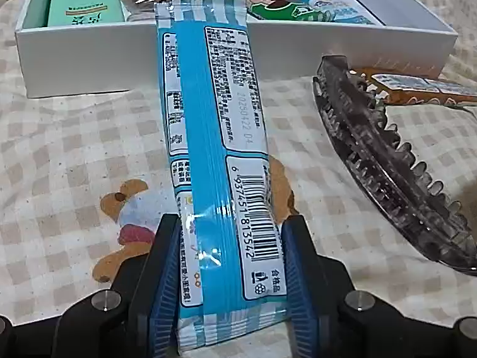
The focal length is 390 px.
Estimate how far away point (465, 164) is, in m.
0.170
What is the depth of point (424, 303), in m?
0.122
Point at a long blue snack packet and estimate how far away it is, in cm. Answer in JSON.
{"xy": [235, 282], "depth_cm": 10.5}
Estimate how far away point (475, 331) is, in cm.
6.2
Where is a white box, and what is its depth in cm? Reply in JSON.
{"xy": [70, 60], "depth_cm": 16.2}
